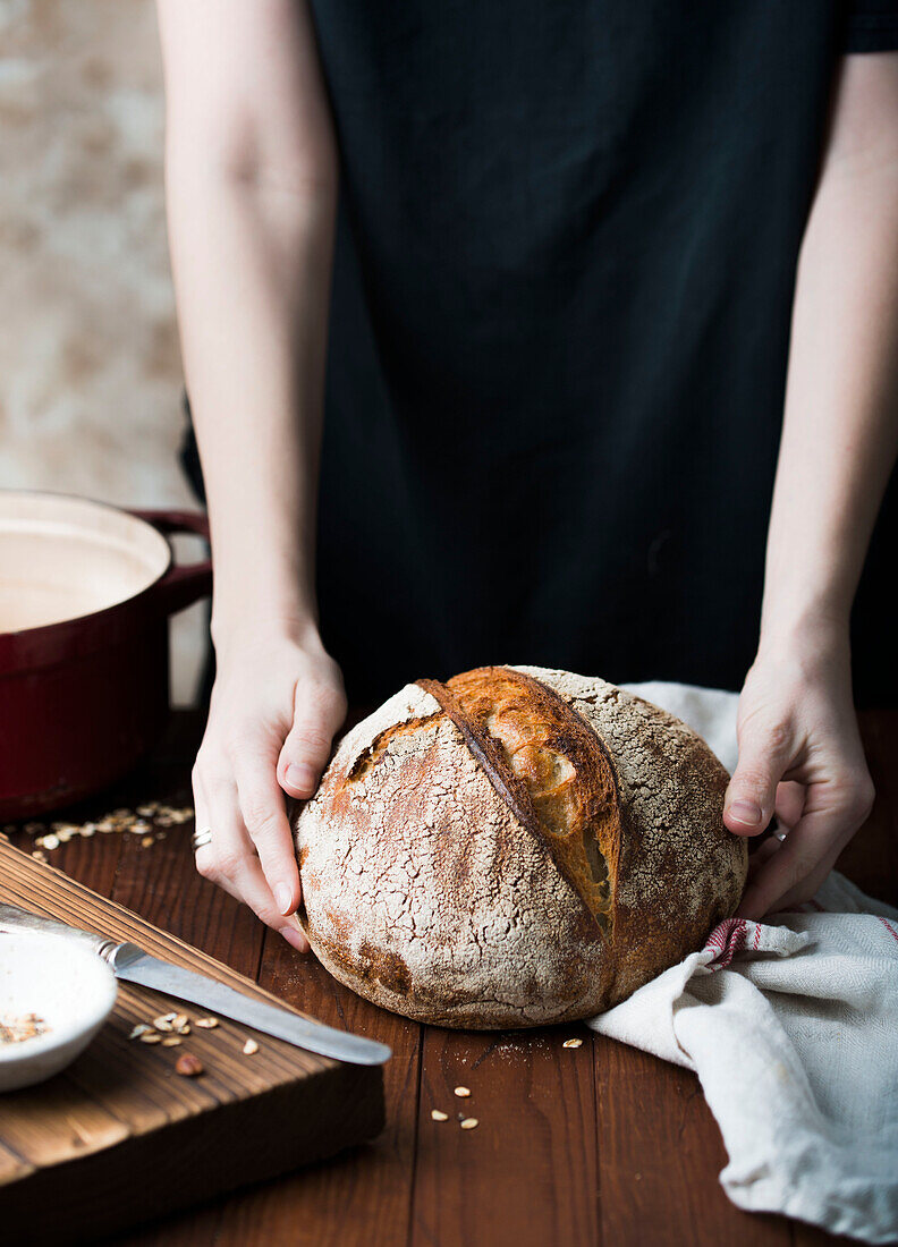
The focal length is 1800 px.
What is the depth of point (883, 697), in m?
1.32
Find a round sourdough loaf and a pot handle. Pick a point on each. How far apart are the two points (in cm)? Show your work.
Round sourdough loaf: pixel (513, 850), depth ≈ 89.4 cm
Pot handle: pixel (181, 577), depth ≈ 114.9 cm
Difference across the image ≈ 24.8 cm
Depth difference = 114.9 - 89.4 = 25.5 cm
Distance = √(difference across the image² + depth difference²) = √(24.8² + 25.5²) = 35.6 cm
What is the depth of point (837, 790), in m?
0.97
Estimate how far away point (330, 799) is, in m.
0.95
